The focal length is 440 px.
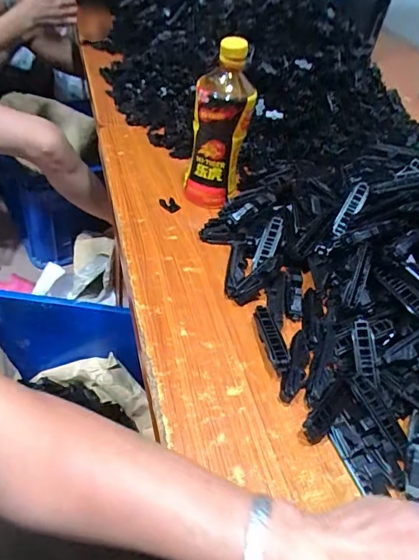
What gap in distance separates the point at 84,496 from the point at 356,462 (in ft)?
0.723

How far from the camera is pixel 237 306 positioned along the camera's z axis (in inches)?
18.75

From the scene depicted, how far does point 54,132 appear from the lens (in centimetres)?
95.6

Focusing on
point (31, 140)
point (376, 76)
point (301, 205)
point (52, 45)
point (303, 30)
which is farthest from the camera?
point (52, 45)

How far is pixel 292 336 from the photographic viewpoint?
0.455m

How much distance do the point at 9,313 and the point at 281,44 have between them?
2.196 ft

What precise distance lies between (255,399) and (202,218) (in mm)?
259

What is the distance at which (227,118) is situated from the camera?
50.8cm

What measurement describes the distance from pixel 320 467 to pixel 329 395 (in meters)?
0.061

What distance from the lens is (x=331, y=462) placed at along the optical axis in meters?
0.366

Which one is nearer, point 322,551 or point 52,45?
point 322,551

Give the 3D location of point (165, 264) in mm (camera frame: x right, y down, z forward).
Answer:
(-50, -17, 504)

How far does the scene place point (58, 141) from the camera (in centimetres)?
94.6

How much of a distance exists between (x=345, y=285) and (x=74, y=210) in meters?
1.011

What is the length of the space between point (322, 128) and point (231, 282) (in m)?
0.349

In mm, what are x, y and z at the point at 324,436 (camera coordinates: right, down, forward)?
(99, 134, 378)

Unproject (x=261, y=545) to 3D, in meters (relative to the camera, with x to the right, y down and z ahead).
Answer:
(0.029, 0.149, 0.248)

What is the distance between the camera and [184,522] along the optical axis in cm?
25.3

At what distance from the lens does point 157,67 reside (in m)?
0.770

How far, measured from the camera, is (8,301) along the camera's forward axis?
83.0 centimetres

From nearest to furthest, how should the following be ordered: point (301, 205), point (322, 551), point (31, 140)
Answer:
point (322, 551)
point (301, 205)
point (31, 140)

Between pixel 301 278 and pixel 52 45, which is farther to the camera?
pixel 52 45

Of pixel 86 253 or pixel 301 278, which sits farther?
pixel 86 253
